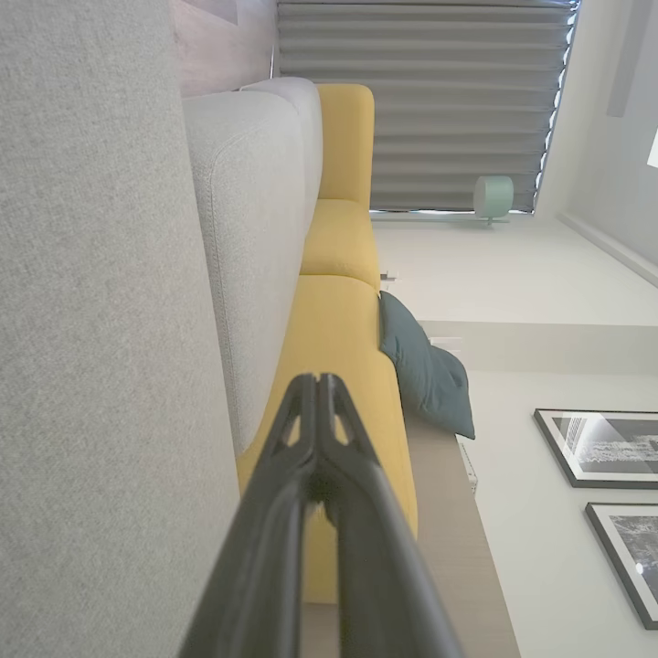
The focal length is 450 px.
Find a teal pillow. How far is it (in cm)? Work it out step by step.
Position in the image: (427, 371)
Edges: (399, 301), (452, 432)
Apparent span = sqrt((452 - 399)^2 + (432 - 301)^2) = 141 px
Physical span ≈ 47.3 cm
Distance from the camera = focal length * physical span / apparent span = 450 * 47.3 / 141 = 151.0 cm
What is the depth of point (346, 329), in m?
1.37
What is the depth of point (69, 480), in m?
0.20
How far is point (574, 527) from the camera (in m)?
1.42
